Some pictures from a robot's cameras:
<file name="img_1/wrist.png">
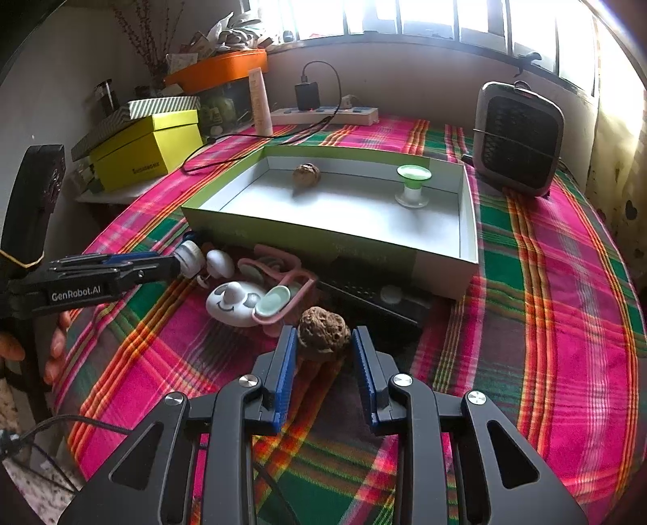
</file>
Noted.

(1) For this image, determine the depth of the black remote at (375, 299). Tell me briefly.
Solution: Close to 0.133 m.
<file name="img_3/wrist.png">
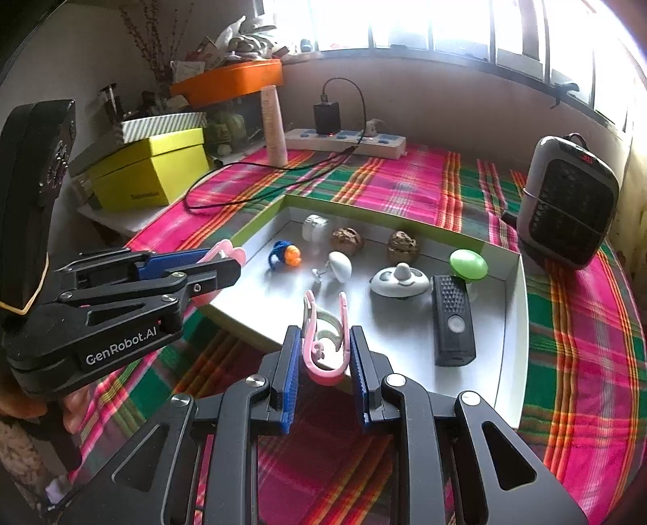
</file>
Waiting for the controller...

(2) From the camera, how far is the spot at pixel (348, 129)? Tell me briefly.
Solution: Looks like 0.533 m.
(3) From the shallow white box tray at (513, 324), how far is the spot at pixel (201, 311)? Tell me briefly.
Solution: Roughly 0.245 m.
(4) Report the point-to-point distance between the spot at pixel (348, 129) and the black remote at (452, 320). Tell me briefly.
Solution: roughly 0.540 m
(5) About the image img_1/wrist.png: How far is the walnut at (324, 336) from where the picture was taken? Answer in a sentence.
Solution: It's roughly 0.117 m from the lens.
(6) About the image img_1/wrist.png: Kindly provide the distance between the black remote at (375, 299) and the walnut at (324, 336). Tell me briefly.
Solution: Around 0.036 m.
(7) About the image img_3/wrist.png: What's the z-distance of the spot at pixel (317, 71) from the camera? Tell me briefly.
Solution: Roughly 0.460 m.
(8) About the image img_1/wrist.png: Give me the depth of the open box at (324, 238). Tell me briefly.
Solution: About 0.155 m from the camera.
